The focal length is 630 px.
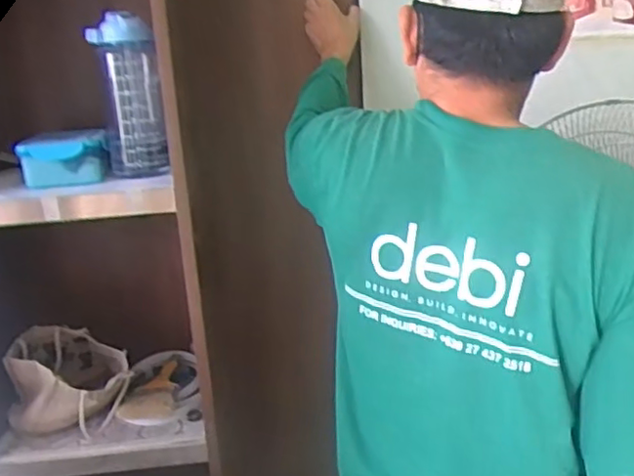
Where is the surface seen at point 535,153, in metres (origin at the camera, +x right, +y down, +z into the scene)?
(0.222, -0.085, 0.636)

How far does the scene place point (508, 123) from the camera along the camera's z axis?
2.279 feet

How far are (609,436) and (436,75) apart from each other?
0.435 m

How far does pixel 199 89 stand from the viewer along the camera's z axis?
1212mm

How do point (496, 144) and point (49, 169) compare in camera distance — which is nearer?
point (496, 144)

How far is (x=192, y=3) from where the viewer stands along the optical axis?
3.786 feet

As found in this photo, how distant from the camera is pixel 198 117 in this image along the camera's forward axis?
1.232 m

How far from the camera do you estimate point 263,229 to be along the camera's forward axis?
1444 mm

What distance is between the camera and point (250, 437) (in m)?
1.514

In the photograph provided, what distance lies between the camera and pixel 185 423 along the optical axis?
121.4cm

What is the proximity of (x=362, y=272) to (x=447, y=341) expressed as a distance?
122mm

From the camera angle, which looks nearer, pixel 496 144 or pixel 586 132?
pixel 496 144

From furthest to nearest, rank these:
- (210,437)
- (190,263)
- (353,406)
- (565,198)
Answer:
(210,437) → (190,263) → (353,406) → (565,198)

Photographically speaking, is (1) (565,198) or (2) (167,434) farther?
(2) (167,434)

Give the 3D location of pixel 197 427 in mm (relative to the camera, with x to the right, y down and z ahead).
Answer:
(-229, 364, 1210)

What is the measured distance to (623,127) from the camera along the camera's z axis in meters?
1.091

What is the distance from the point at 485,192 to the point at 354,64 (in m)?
0.717

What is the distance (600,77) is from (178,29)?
90.6 cm

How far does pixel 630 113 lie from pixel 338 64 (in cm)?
52.0

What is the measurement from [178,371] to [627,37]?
3.958ft

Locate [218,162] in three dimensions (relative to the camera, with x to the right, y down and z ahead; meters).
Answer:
(-0.208, -0.158, 1.320)

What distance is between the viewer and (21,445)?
1172 millimetres

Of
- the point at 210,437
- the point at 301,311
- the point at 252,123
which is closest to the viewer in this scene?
the point at 210,437
